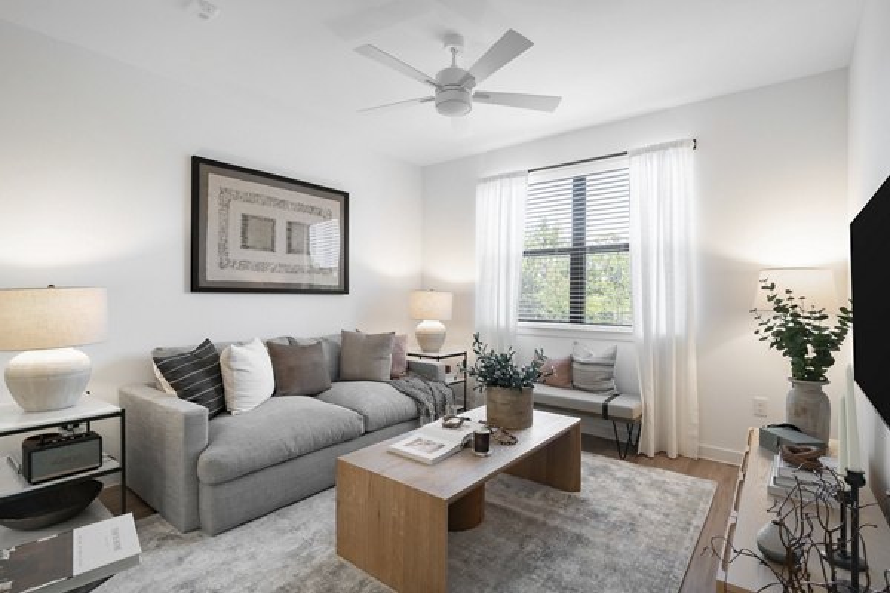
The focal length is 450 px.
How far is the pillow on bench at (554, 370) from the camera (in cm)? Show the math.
Edge pixels: (567, 355), (567, 388)
Real size: about 27.7 cm
Size in the image = 388 - 355 = 33 px
Depth = focal length * real size / size in the image = 450 * 27.7 / 33 = 377.7 cm
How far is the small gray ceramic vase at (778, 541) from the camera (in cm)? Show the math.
Edge pixels: (767, 523), (796, 560)
Real size: about 13.4 cm
Size in the image = sqrt((796 - 767)^2 + (560 - 523)^2) = 47 px
Depth = focal length * real size / size in the image = 450 * 13.4 / 47 = 128.3 cm
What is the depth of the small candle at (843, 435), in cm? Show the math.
Edge pixels: (842, 395), (842, 475)
Real size: about 24.2 cm
Size in the image = 475 - 395 = 80 px
Depth = focal length * real size / size in the image = 450 * 24.2 / 80 = 136.1 cm
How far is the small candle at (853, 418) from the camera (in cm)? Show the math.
Edge pixels: (849, 366), (858, 472)
Real size: about 29.8 cm
Size in the image = sqrt((858 - 849)^2 + (472 - 366)^2) = 106 px
Depth = focal length * real size / size in the image = 450 * 29.8 / 106 = 126.5 cm
